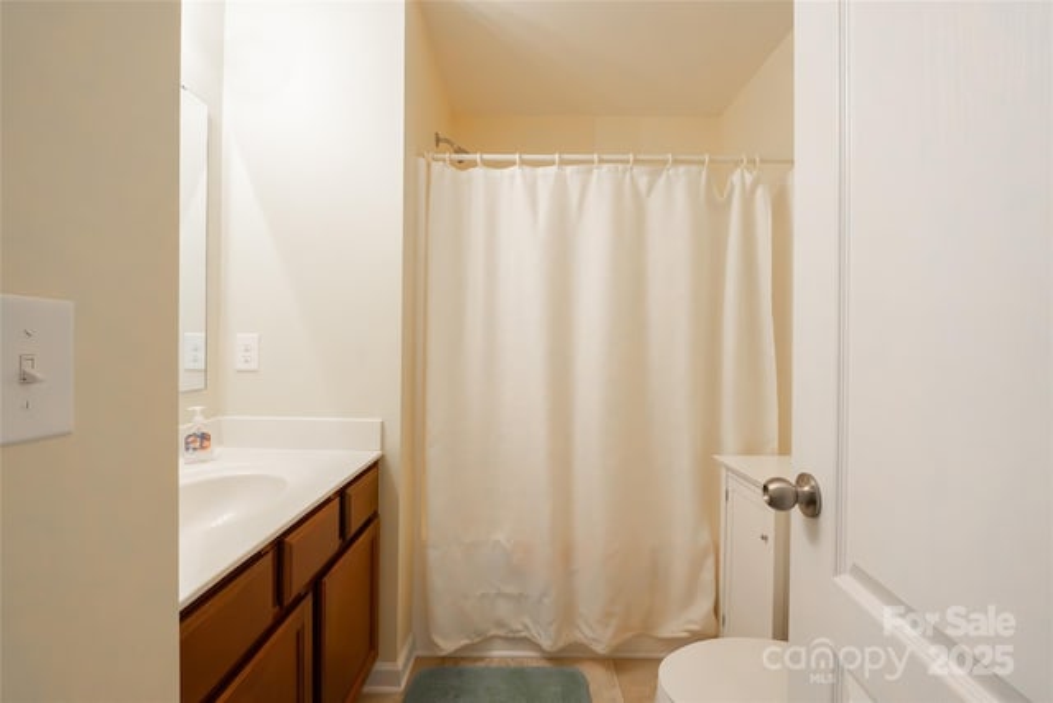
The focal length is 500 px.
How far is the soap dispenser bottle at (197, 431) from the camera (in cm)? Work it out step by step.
Edge pixels: (196, 405), (198, 461)
Real size ≈ 17.2 cm
Size in pixels = √((198 − 196)² + (461 − 405)²) = 56 px
Depth = focal length × real size ÷ size in pixels = 500 × 17.2 ÷ 56 = 153.6 cm
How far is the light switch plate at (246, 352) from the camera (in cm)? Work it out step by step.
Edge pixels: (247, 332), (246, 371)
Real size ≈ 13.8 cm
Size in pixels = √((247 − 246)² + (371 − 332)²) = 39 px
Depth = focal length × real size ÷ size in pixels = 500 × 13.8 ÷ 39 = 176.9 cm
